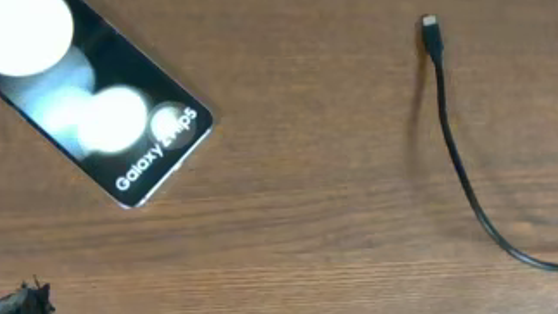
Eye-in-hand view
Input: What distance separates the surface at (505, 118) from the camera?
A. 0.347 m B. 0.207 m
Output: A. 0.347 m
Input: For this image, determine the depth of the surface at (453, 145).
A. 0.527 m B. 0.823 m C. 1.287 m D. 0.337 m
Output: D. 0.337 m
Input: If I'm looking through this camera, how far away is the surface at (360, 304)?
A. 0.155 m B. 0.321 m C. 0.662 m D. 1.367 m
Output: B. 0.321 m
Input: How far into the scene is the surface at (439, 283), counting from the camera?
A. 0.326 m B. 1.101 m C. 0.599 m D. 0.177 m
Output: A. 0.326 m
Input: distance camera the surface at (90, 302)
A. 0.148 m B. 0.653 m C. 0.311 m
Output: C. 0.311 m
